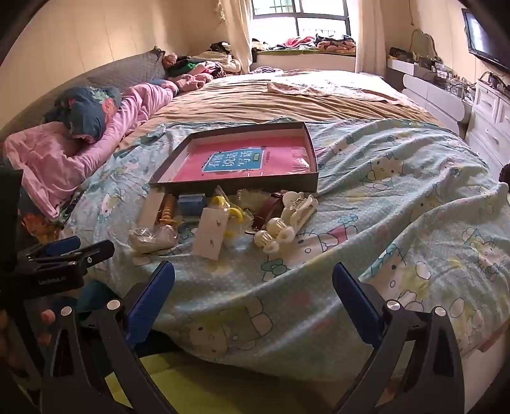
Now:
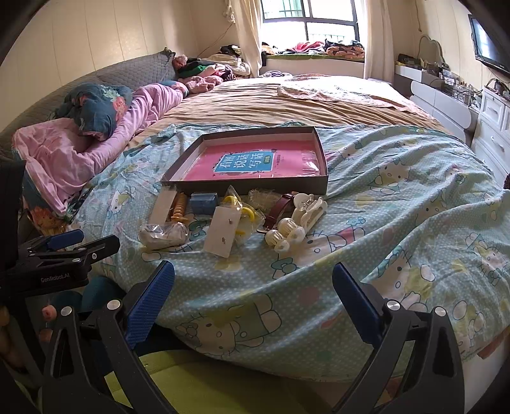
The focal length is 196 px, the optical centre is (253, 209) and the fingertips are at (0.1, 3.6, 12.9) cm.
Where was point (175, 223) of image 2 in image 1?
[163, 225]
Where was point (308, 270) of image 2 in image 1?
[299, 271]
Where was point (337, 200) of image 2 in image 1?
[328, 197]
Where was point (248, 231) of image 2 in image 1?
[236, 233]
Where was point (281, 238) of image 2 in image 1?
[269, 239]
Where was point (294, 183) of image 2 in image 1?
[283, 181]
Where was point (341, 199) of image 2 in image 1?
[332, 196]
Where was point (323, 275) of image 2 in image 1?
[314, 276]
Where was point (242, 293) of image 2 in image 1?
[232, 296]
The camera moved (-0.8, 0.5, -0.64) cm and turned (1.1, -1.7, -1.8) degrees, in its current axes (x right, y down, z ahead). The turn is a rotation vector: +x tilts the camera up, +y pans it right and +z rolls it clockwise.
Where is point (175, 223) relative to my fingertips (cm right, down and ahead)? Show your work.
Match in image 1: (163, 225)
Lens distortion: small
Without the rotation = (163, 225) rotated by (-1.1, 1.7, 1.8) degrees = (169, 226)
Shift in x = 169 - 175 = -6 px, too small to triangulate
Depth by eye: about 27.9 cm
Right of the camera: about -11.8 cm
Down from the camera: about 2.0 cm
Offset = (right, down, depth) - fingertips = (-11.8, 2.0, 27.9) - (0.1, 3.6, 12.9) = (-11.9, -1.6, 15.0) cm
Between the fingers? no
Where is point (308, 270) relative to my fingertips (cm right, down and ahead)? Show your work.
Match in image 1: (299, 271)
Lens distortion: small
Without the rotation = (299, 271) rotated by (-1.1, 1.7, 1.8) degrees = (303, 277)
Shift in y = 277 - 270 = 7 px, too small to triangulate
Depth by eye: about 19.4 cm
Right of the camera: about 5.8 cm
Down from the camera: about 6.4 cm
Offset = (right, down, depth) - fingertips = (5.8, 6.4, 19.4) - (0.1, 3.6, 12.9) = (5.7, 2.8, 6.5) cm
Between the fingers? no
